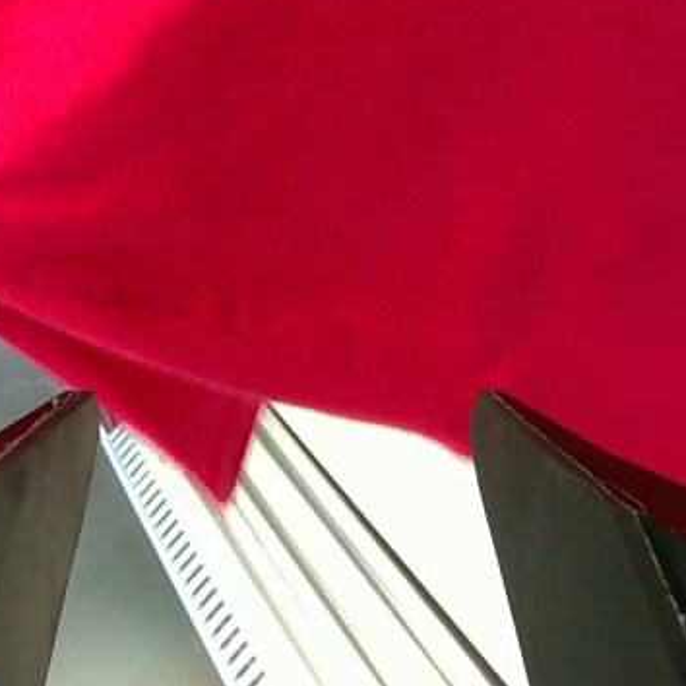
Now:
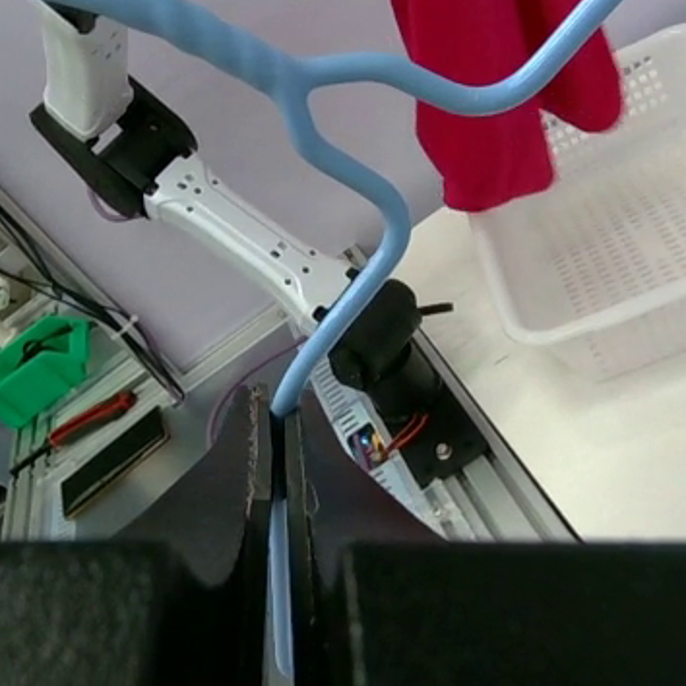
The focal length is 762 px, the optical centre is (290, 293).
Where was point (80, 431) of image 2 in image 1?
out of view
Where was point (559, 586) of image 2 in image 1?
on the gripper
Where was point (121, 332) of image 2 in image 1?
out of view
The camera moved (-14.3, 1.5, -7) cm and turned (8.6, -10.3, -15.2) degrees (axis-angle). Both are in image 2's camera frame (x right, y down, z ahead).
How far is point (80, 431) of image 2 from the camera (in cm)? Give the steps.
In image 1: out of view, so can't triangulate
Depth: about 102.4 cm
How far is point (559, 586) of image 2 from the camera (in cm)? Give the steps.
In image 1: it moves with the camera, so can't triangulate
Depth: about 3.2 cm
